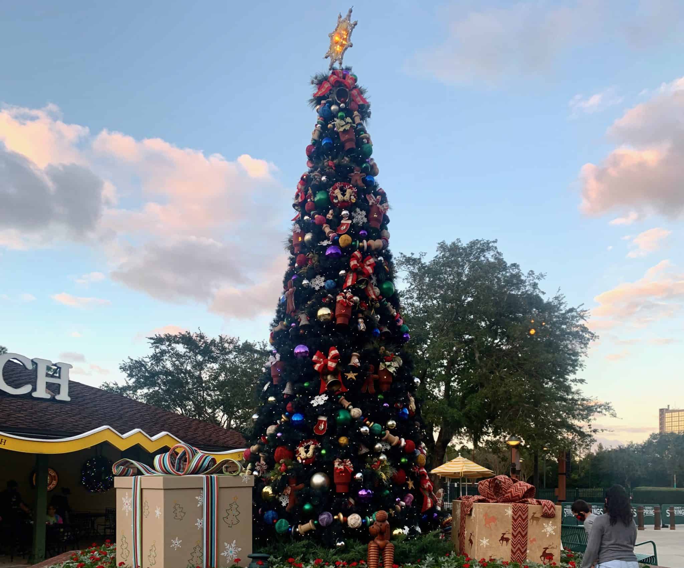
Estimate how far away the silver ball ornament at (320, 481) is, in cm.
872.7
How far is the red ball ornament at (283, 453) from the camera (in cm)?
925.0
